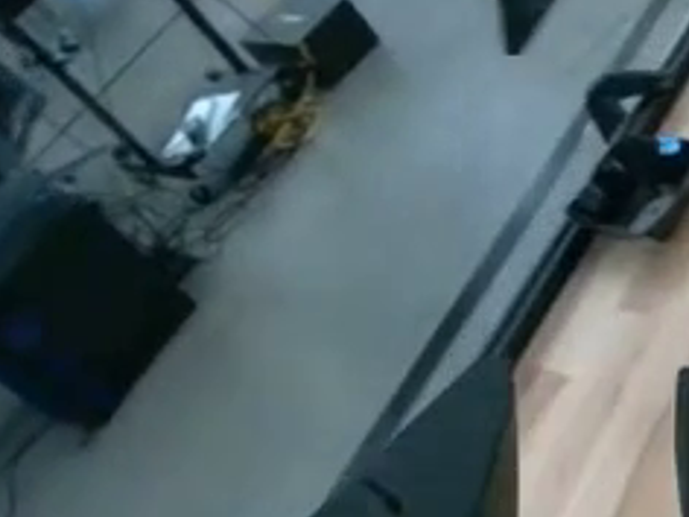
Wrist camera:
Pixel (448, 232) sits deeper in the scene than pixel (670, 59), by 5.6 feet.
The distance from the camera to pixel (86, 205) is 9.1 feet.
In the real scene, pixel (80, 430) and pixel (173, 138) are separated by 3.9 feet, point to point.
